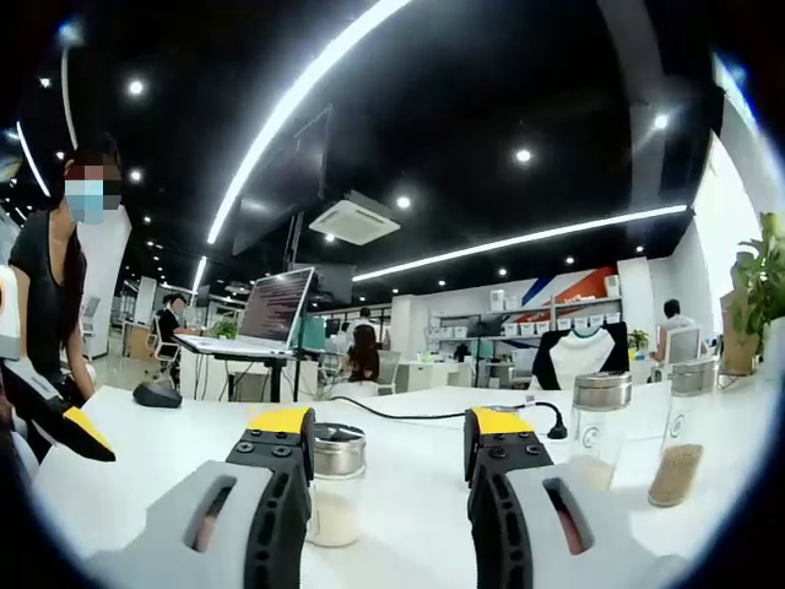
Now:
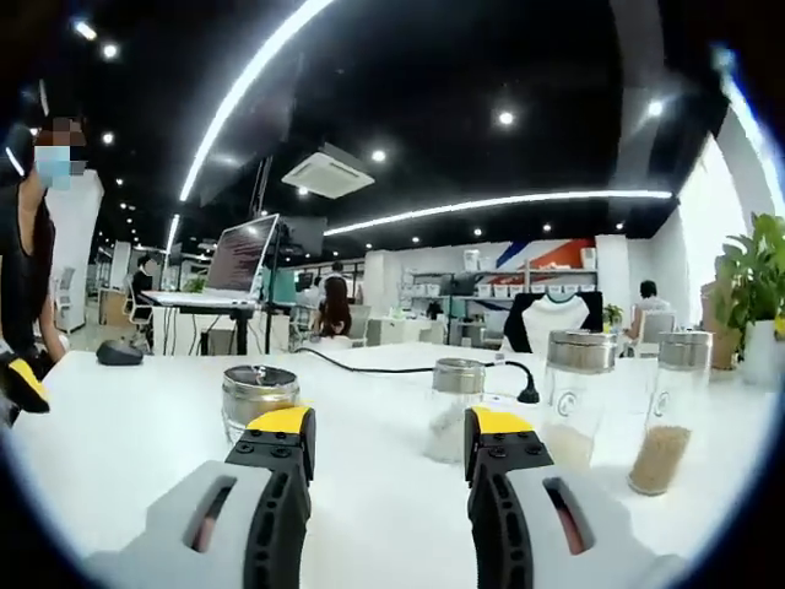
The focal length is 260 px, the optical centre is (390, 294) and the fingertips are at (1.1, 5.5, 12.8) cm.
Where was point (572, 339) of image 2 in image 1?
[593, 383]
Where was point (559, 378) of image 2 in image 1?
[584, 416]
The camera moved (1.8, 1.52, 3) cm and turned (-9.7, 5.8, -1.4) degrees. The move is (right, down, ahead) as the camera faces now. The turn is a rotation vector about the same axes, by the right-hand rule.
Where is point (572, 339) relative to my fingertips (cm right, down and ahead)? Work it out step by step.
In image 1: (593, 383)
Lens distortion: too large to triangulate
Estimated depth ≈ 13.3 cm
Right of the camera ≈ 11.5 cm
Down from the camera ≈ 2.8 cm
Offset = (right, down, depth) − fingertips = (11.5, 2.8, 13.3) − (1.1, 5.5, 12.8) = (10.4, -2.7, 0.5) cm
If I closed now, would that point be between the fingertips? no
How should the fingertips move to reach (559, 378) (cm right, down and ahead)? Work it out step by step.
In image 1: (584, 416)
Lens distortion: too large to triangulate
Estimated depth ≈ 13.5 cm
Right of the camera ≈ 11.0 cm
Down from the camera ≈ 5.4 cm
Offset = (right, down, depth) − fingertips = (11.0, 5.4, 13.5) − (1.1, 5.5, 12.8) = (9.9, -0.1, 0.7) cm
If I closed now, would that point be between the fingertips? no
